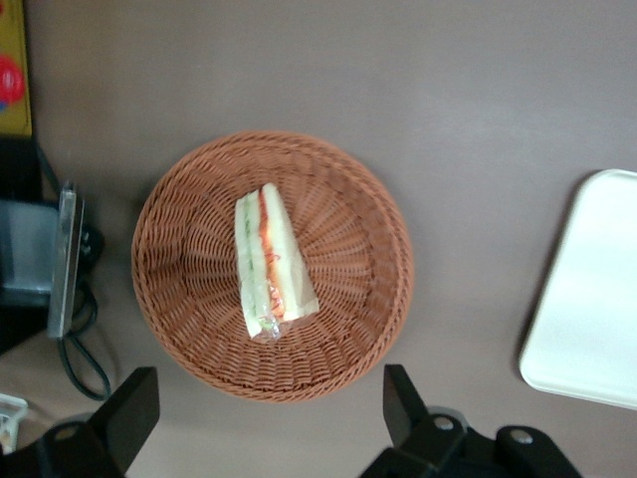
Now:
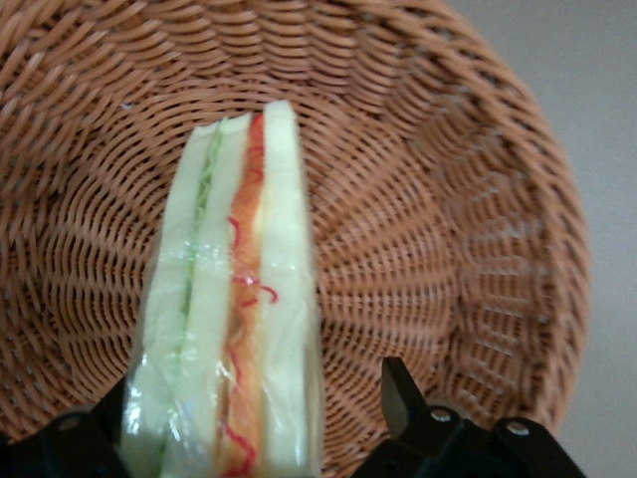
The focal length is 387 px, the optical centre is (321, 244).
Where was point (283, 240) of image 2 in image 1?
[278, 239]
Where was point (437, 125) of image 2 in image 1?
[334, 177]
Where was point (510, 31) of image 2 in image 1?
[364, 122]
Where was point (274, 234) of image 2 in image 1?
[274, 237]
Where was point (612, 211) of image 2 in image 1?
[435, 191]
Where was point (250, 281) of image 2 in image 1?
[270, 254]
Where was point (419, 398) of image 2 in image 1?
on the gripper
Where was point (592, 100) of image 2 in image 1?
[410, 143]
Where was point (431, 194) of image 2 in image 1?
[344, 203]
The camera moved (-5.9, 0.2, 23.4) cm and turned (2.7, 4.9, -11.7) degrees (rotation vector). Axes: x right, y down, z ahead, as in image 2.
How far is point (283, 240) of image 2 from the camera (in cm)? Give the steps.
Match in image 1: (278, 239)
Lens distortion: small
With the camera's turn undone = (278, 239) rotated by (-2.7, -4.9, 11.7) degrees = (244, 245)
Disparity in x = 244 - 283 = -39 px
Pixels from centre = 244 - 321 = -77 px
Depth = (focal length · move right - pixels from centre · move ahead) / disparity = (387 · (-5.9) - (-77) · 23.4) / (-39) = (-2283.3 - (-1801.8)) / (-39) = -481.5 / (-39) = 12.3 cm
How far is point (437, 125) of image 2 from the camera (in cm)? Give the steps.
Match in image 1: (334, 177)
Lens distortion: small
With the camera's turn undone = (334, 177) rotated by (-2.7, -4.9, 11.7) degrees = (313, 196)
Disparity in x = 313 - 437 = -124 px
Pixels from centre = 313 - 321 = -8 px
Depth = (focal length · move right - pixels from centre · move ahead) / disparity = (387 · (-5.9) - (-8) · 23.4) / (-124) = (-2283.3 - (-187.2)) / (-124) = -2096.1 / (-124) = 16.9 cm
